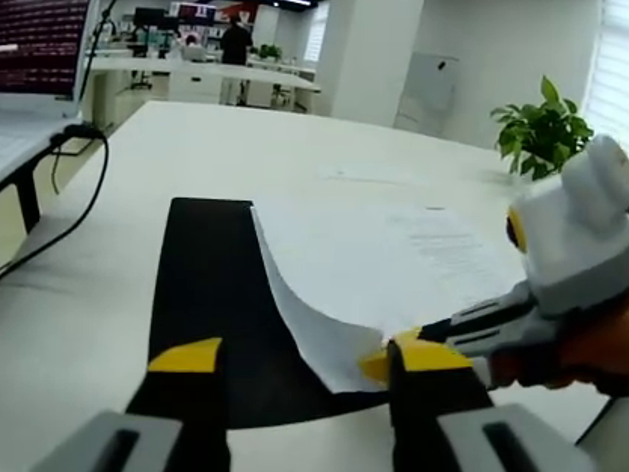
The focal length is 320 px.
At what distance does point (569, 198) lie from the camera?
0.11 metres

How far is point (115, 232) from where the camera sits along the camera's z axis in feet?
1.02

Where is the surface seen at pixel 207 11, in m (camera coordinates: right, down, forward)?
(-1.679, -3.441, 3.813)

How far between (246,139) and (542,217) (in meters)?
0.67

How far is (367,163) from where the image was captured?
2.383 feet

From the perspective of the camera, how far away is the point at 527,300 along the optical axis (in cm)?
15.5

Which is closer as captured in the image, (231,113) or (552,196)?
(552,196)

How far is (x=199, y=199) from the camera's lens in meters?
0.42

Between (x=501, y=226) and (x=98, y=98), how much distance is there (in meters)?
3.33

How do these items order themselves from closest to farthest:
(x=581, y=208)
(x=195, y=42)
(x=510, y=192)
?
(x=581, y=208), (x=510, y=192), (x=195, y=42)

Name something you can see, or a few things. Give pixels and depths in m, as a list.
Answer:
- folder [207, 290]: 0.280 m

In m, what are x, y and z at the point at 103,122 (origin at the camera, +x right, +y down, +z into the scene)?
(-2.148, -1.080, 2.544)

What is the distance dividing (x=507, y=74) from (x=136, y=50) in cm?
553.5

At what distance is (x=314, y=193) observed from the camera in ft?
1.68

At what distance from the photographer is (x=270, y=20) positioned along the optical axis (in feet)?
18.43

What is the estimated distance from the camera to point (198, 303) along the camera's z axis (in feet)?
0.86

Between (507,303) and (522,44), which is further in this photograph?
(522,44)

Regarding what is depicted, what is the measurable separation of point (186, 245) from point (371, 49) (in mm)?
2891
